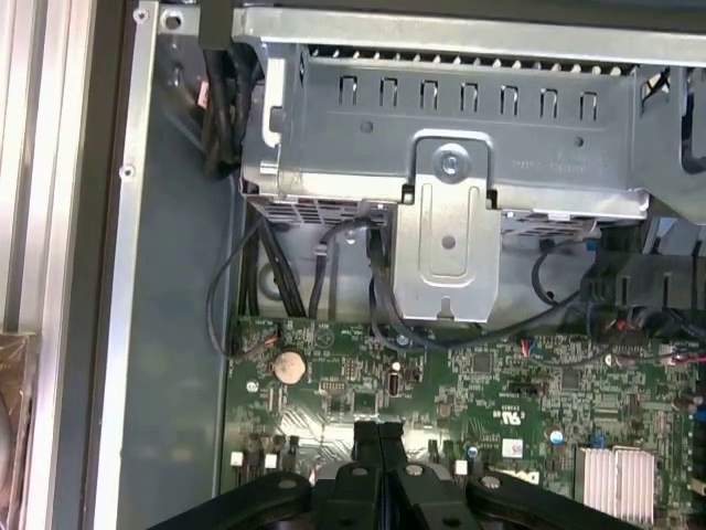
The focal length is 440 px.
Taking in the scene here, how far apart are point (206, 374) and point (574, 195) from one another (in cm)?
21.2

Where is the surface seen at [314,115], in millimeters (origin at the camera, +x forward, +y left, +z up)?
(203, 16, 72)

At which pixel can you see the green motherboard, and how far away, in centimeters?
(528,387), 27.8 centimeters

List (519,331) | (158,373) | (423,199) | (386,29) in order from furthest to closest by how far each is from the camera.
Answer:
(519,331) → (423,199) → (158,373) → (386,29)

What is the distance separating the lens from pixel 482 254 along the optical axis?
20.1 centimetres

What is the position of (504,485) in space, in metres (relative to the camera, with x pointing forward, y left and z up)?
(0.105, -0.037, -0.052)

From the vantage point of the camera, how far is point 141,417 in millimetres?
166

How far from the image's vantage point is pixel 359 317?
0.295m

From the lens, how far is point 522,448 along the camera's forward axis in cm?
27.9

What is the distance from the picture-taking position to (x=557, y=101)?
205 millimetres

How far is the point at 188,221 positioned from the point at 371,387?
153 mm

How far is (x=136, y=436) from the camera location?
15.7cm

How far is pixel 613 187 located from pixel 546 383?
0.444 ft

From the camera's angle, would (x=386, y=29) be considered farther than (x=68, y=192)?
No

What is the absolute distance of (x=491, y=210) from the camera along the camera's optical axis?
20.3 cm

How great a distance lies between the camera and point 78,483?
0.424 ft

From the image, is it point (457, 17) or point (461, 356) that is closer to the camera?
point (457, 17)

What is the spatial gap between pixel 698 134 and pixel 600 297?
87mm

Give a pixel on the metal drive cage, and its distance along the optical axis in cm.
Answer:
[441,134], 20.5 cm
